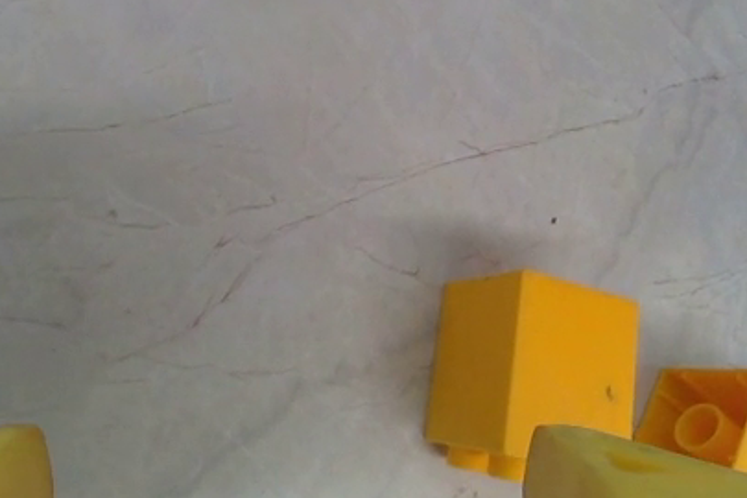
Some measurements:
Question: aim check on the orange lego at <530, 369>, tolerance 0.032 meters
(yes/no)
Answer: No

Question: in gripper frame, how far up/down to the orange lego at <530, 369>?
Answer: Down: 0.025 meters

